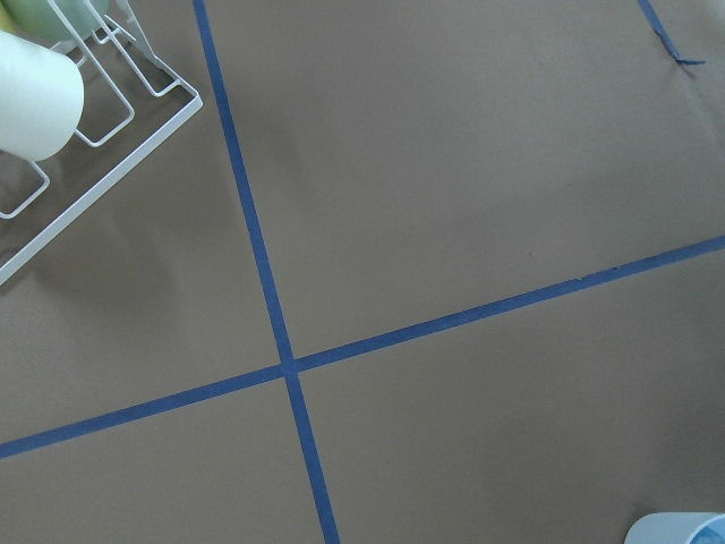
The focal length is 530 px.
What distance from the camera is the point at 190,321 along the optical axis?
399 millimetres

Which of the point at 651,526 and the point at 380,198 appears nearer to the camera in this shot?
the point at 651,526

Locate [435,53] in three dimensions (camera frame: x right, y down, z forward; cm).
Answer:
(6.5, -19.7, 47.0)

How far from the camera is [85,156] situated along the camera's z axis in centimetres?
43.0

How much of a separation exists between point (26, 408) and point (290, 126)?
0.969 feet

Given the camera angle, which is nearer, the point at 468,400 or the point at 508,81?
the point at 468,400

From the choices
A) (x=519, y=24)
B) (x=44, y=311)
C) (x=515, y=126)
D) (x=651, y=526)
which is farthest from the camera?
(x=519, y=24)

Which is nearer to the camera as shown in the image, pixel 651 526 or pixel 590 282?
pixel 651 526

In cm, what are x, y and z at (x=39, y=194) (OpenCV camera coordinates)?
(-25.8, -6.4, 41.9)

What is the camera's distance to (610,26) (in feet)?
1.578

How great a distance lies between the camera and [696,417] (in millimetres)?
385

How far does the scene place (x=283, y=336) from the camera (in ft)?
1.304

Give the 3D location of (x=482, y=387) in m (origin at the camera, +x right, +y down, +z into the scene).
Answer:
(0.088, 0.083, 0.389)

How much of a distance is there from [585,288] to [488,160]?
130 millimetres

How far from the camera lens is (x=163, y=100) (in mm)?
444

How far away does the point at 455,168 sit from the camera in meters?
0.439

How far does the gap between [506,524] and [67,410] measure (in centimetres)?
32.2

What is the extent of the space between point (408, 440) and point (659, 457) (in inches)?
7.13

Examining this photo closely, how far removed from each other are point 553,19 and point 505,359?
0.317 metres

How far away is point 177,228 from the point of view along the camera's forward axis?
1.375ft

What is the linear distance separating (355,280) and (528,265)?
0.137 meters

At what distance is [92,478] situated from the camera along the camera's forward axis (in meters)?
0.367

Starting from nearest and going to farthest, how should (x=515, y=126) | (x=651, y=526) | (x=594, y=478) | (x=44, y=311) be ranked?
(x=651, y=526)
(x=594, y=478)
(x=44, y=311)
(x=515, y=126)
